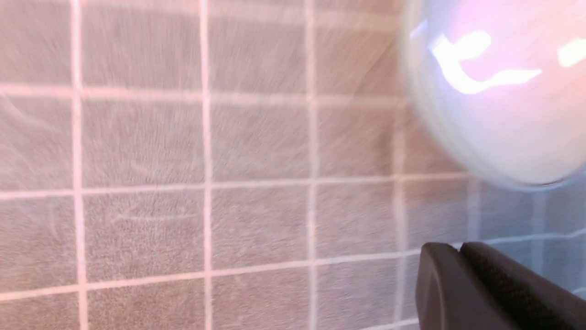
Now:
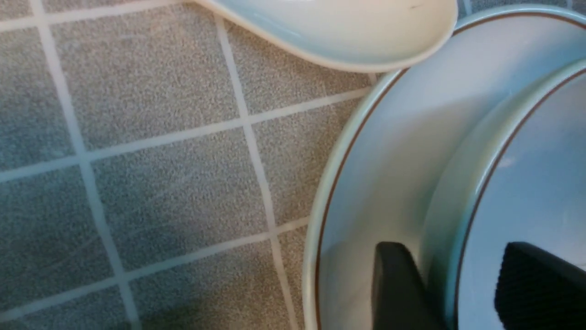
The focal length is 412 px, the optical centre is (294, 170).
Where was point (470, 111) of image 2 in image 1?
out of view
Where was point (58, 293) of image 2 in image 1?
out of view
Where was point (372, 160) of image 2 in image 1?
out of view
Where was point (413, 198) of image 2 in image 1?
out of view
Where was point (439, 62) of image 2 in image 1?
out of view
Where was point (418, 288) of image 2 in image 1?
on the gripper
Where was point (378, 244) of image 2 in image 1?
on the gripper
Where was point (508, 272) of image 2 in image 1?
on the gripper
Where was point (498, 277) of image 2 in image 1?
on the gripper
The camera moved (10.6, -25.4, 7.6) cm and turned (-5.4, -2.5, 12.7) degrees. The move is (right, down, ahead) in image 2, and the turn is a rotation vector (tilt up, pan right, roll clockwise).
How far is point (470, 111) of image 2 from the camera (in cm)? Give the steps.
Same point in image 1: out of view, so can't triangulate
Depth ≈ 14.6 cm
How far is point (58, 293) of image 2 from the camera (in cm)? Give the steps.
Same point in image 1: out of view, so can't triangulate
Depth ≈ 11.2 cm
